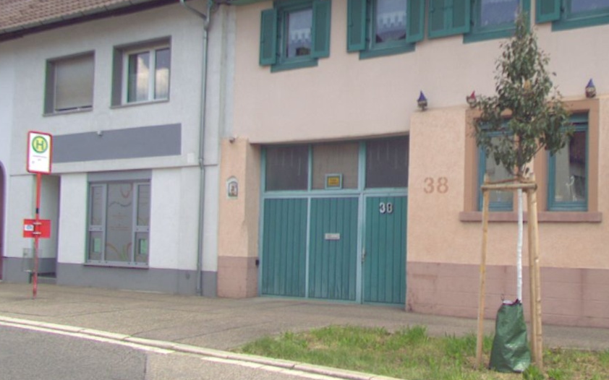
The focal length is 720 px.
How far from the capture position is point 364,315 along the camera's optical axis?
1099 cm

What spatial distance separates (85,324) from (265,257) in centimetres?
439

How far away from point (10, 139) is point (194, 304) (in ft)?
28.4

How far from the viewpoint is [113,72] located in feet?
54.4

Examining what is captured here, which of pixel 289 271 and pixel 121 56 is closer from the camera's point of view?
pixel 289 271

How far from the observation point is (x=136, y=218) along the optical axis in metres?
16.0

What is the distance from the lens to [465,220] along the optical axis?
1108 centimetres

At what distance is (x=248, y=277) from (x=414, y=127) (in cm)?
451

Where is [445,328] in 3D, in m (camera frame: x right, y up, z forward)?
(1.87, -1.78, 9.37)

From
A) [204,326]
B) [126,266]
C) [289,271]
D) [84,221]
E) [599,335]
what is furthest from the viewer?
[84,221]

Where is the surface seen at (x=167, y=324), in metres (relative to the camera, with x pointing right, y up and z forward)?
(-1.90, -1.82, 10.24)

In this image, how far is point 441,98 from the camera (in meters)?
11.7

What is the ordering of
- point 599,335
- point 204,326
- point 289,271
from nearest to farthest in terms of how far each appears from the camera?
point 599,335 → point 204,326 → point 289,271

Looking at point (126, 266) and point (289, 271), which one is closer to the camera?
point (289, 271)

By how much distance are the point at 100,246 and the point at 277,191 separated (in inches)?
199

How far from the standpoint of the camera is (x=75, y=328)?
10201 millimetres

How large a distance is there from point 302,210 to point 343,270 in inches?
56.3

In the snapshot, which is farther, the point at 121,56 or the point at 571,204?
the point at 121,56

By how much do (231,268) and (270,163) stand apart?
2154 millimetres

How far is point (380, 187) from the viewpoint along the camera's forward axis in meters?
12.7

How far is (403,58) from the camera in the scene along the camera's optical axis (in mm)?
12201

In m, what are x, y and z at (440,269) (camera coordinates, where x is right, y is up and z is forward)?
(2.16, -1.22, 11.30)

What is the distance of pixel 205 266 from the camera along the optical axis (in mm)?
14469
